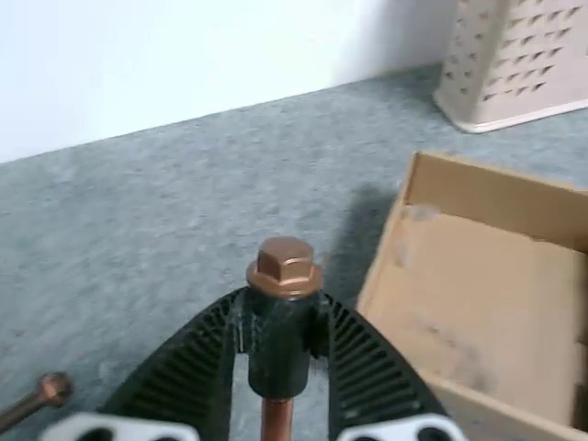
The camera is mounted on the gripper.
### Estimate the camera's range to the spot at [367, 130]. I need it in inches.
About 15.2 in

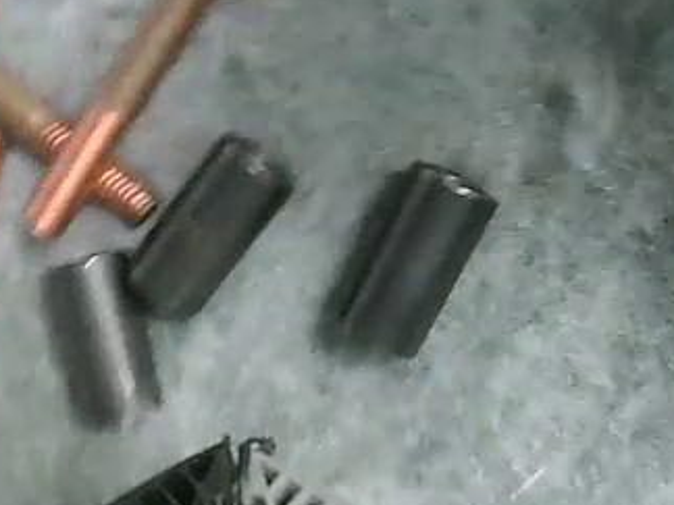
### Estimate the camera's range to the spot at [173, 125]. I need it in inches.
About 7.7 in

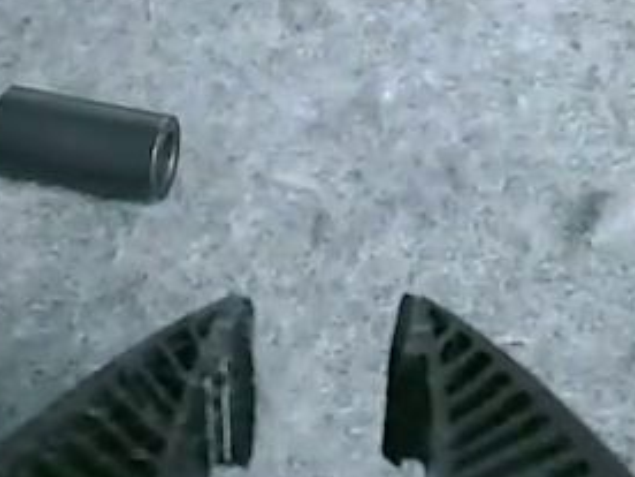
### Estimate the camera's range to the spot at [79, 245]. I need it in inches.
About 8.0 in

